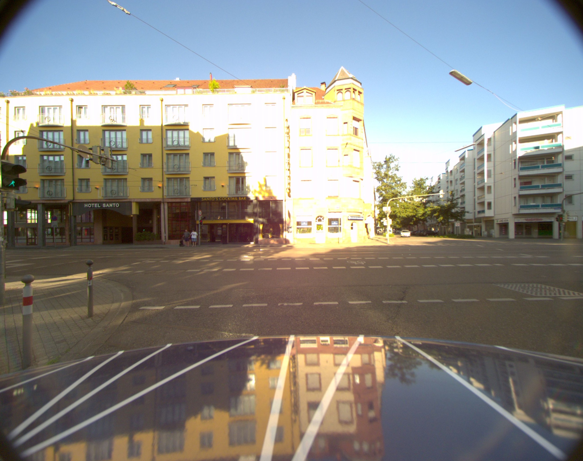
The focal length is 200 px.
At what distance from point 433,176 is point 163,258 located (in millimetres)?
88630

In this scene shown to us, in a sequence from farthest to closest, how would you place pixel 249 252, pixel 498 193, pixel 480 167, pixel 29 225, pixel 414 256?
pixel 480 167
pixel 498 193
pixel 29 225
pixel 249 252
pixel 414 256

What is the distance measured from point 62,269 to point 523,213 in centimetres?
5013

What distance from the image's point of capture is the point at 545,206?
28.8m

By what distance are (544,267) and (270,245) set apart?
1846cm

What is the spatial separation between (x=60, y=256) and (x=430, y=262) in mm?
22784

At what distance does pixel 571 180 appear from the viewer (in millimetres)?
28686

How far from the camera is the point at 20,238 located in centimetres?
2620

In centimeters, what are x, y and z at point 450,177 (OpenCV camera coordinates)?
(4191, -1476, 5431)

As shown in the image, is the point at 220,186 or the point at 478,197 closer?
the point at 220,186

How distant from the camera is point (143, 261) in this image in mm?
11319

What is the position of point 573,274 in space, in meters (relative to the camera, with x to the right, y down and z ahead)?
(9.21, 1.37, 6.72)

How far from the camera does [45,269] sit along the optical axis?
31.1ft

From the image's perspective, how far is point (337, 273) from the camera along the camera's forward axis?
7580 mm

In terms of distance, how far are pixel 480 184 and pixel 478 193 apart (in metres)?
2.10

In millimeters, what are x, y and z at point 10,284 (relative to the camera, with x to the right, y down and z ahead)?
(-9153, 1665, 6645)

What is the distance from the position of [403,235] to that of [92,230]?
55863mm

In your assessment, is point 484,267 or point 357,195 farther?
point 357,195

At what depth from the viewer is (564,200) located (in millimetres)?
29267

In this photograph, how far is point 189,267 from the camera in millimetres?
9032

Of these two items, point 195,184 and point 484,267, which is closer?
point 484,267

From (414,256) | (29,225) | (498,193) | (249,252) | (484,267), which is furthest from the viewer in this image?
(498,193)

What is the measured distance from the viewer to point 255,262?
33.5ft
